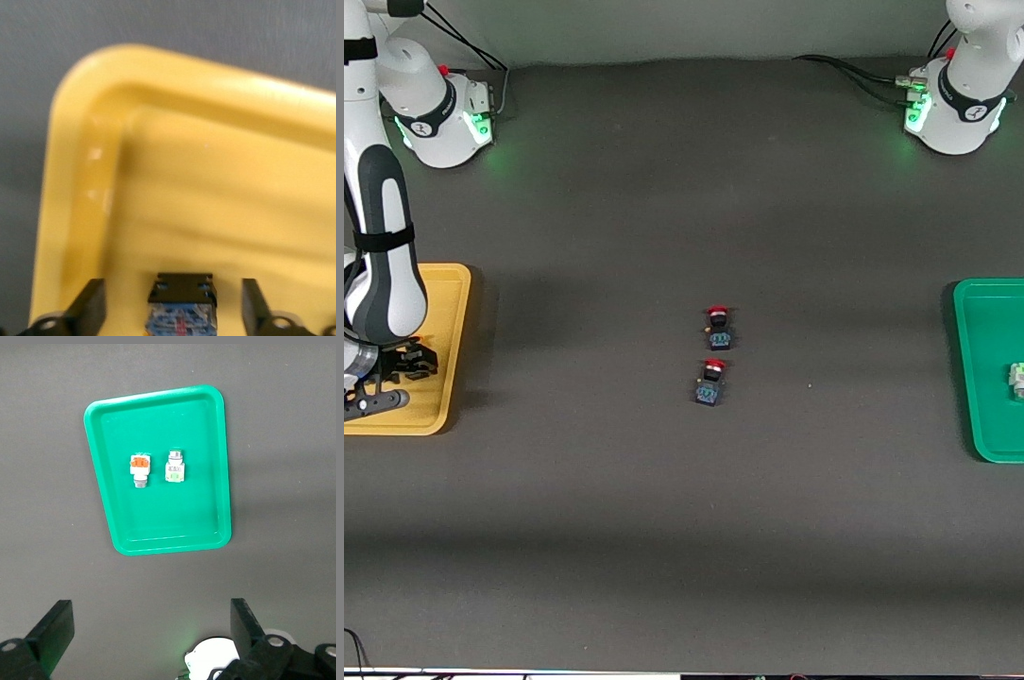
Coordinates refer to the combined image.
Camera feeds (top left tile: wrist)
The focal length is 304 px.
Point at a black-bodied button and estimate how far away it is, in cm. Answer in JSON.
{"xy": [183, 320], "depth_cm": 14.4}
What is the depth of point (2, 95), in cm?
15.6
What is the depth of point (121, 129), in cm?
14.9
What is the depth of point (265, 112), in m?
0.132
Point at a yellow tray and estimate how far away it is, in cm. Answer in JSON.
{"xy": [91, 102], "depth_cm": 12.8}
